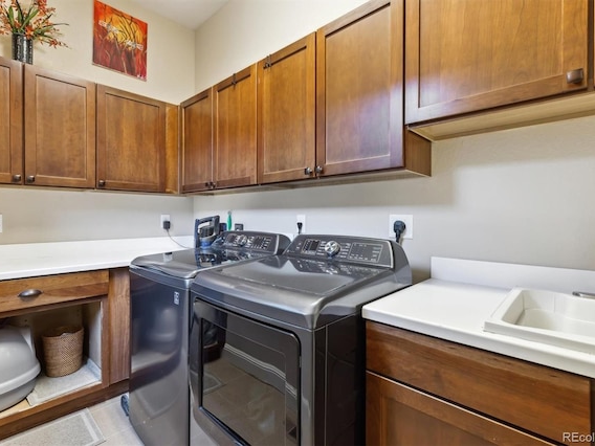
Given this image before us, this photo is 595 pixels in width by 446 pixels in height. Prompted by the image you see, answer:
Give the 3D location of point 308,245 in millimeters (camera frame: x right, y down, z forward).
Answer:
(57, 119, 1570)

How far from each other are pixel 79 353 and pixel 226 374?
58.5 inches

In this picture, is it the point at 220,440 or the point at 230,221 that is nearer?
the point at 220,440

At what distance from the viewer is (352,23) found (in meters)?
1.33

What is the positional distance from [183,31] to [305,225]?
2319 mm

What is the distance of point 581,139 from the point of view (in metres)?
1.07

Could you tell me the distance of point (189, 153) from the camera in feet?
7.80

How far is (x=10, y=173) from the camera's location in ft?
5.73

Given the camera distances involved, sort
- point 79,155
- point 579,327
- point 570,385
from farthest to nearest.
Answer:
point 79,155, point 579,327, point 570,385

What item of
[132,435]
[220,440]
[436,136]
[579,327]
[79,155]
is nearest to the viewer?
[579,327]

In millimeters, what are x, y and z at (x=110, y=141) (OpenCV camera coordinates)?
(-1353, -587, 2140)

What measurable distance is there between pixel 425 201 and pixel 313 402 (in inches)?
40.9

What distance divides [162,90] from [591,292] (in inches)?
124

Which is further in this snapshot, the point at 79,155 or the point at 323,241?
the point at 79,155

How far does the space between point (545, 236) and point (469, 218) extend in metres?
0.26

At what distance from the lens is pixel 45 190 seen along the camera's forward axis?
2072mm

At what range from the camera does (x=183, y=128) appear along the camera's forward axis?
244 centimetres

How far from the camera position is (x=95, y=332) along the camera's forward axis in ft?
6.33

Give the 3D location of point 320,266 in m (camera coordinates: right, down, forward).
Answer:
(0.10, 0.19, 1.33)

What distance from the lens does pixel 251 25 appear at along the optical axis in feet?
7.50

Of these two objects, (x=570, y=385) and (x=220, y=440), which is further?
(x=220, y=440)

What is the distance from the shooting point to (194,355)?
1214 mm

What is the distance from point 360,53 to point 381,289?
3.30 ft
